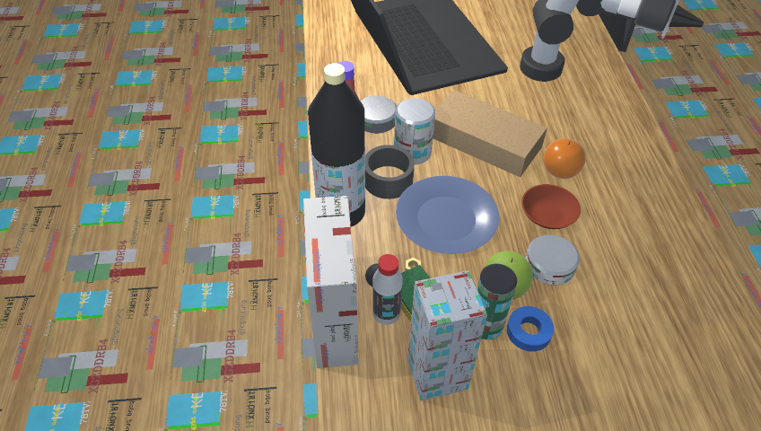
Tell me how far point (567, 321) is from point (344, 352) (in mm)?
363

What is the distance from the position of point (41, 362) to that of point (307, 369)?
2.222 ft

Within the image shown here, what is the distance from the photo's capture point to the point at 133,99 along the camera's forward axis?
2.36 metres

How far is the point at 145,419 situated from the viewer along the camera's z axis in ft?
5.21

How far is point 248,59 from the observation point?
2.52 m

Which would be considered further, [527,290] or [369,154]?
[369,154]

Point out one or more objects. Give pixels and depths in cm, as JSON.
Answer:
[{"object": "bowl", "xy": [551, 206], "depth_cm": 120.4}, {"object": "bottle", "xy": [338, 142], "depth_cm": 101.1}]

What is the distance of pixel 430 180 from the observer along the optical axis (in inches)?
48.27

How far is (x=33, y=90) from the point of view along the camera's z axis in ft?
7.82

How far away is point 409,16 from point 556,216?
66.7cm

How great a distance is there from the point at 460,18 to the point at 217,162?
97.2 cm

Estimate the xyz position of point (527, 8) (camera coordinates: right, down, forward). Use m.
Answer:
(0.363, -0.512, 1.636)

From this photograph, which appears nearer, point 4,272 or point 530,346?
point 530,346

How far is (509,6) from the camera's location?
1.64 m

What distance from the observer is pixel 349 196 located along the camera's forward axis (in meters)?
1.11

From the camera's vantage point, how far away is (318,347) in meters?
0.94

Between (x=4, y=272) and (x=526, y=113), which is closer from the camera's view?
(x=526, y=113)

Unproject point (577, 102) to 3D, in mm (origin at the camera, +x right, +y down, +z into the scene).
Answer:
(418, -239, 1403)
